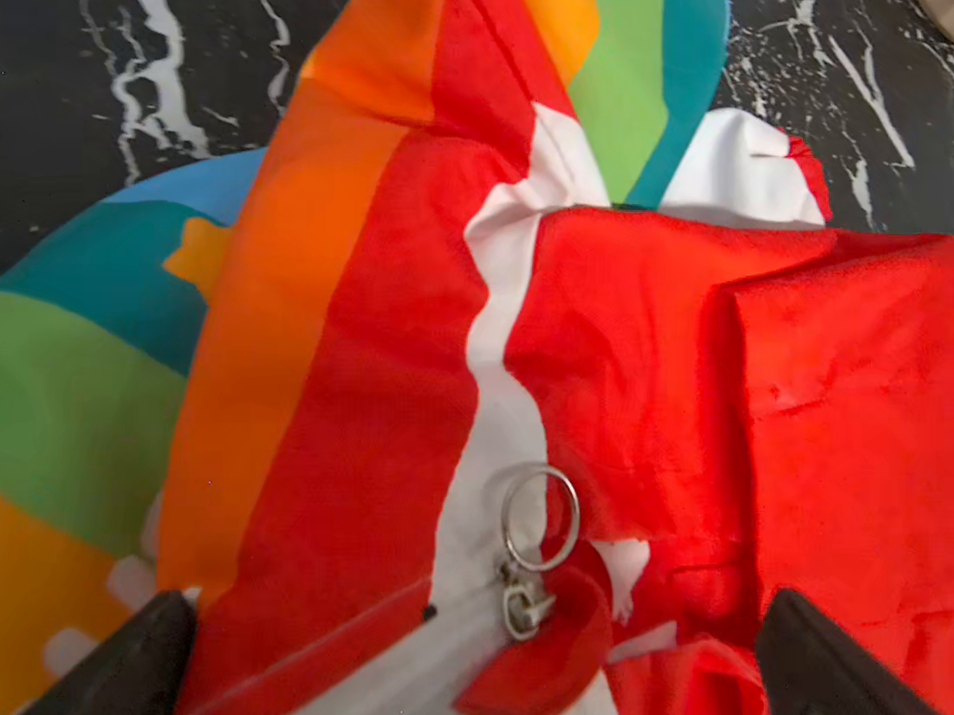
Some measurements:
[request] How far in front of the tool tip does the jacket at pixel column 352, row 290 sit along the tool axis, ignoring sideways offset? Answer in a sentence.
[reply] Measured along the approach axis, the fingertips are short of the jacket at pixel column 352, row 290 by 0.052 metres.
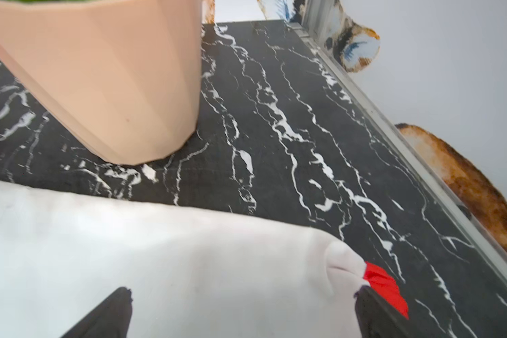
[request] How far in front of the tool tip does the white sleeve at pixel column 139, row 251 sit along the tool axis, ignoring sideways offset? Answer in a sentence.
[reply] Measured along the approach axis, the fingertips are short of the white sleeve at pixel column 139, row 251 by 0.051 metres.
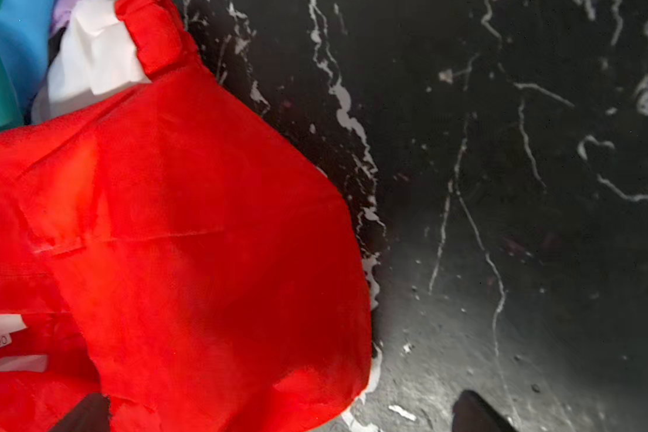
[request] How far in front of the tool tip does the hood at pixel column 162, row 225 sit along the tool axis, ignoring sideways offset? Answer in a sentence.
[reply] Measured along the approach axis, the fingertips are short of the hood at pixel column 162, row 225 by 0.048 metres.
